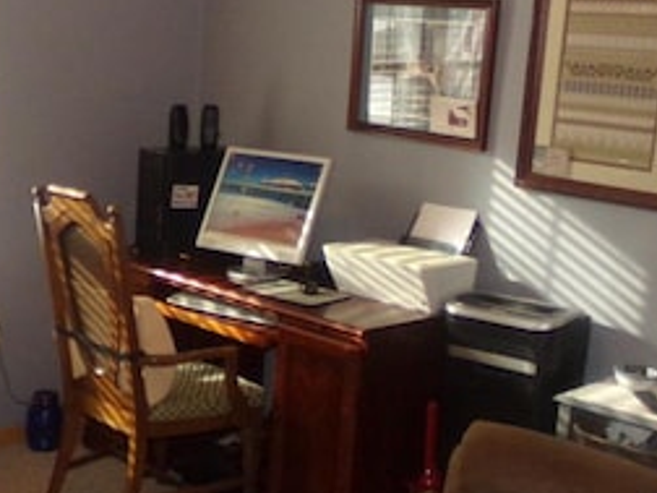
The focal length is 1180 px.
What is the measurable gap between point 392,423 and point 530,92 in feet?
3.37

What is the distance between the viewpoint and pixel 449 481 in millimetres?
2732

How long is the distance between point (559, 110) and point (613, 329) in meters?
0.63

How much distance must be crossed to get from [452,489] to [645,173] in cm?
108

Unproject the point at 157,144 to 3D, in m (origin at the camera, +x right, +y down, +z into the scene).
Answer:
(-0.64, -0.38, 4.35)

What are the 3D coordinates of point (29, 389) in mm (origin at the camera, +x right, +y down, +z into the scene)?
(-1080, 520, 4175)

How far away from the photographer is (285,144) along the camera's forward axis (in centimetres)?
420

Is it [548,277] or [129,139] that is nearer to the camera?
[548,277]

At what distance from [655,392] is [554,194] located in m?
0.69

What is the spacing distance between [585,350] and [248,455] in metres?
1.00

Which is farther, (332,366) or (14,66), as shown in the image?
(14,66)

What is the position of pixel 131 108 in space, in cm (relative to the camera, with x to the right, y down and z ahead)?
(-72, -51, 428)

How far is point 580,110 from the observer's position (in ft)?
11.1

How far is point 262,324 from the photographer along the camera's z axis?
11.2 feet

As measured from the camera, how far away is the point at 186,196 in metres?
3.99

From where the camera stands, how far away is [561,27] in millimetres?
3401

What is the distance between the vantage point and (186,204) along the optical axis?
13.1ft

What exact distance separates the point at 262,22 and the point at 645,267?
167 cm

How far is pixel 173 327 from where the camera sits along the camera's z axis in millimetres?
3976

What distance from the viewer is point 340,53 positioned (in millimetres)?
3995

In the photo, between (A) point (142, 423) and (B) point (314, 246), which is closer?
(A) point (142, 423)
